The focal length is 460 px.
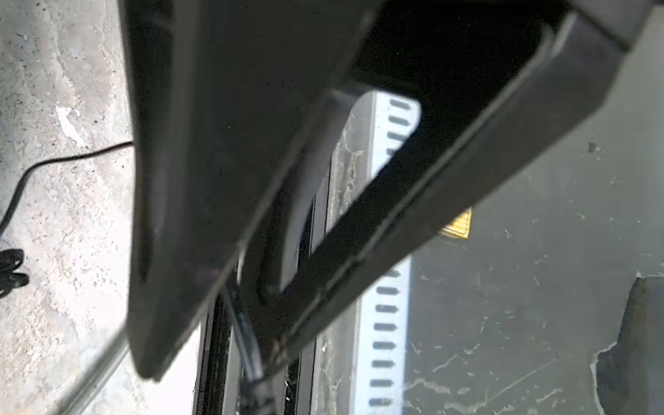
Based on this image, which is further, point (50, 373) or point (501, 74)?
point (50, 373)

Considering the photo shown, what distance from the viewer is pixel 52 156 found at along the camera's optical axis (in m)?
0.21

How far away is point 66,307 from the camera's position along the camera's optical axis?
21.4 cm

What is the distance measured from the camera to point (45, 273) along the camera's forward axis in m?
0.21

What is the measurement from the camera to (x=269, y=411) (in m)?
0.08

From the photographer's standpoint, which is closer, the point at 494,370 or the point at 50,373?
the point at 50,373

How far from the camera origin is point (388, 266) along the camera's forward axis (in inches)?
3.25

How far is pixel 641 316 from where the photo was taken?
1.570 feet

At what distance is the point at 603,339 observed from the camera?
44.5 centimetres

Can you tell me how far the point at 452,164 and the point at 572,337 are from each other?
40.4 cm

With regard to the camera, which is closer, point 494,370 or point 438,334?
point 438,334

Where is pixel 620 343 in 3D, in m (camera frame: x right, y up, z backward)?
(0.244, -0.109, -0.457)

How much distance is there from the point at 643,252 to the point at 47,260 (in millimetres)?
506

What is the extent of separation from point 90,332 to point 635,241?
47.4 cm

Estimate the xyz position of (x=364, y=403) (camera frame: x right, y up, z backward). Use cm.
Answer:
(1.7, -11.6, -30.6)

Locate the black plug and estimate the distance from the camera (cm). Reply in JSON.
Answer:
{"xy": [256, 402], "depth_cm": 7.9}

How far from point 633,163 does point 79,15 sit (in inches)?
19.42

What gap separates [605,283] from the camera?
45.2 centimetres
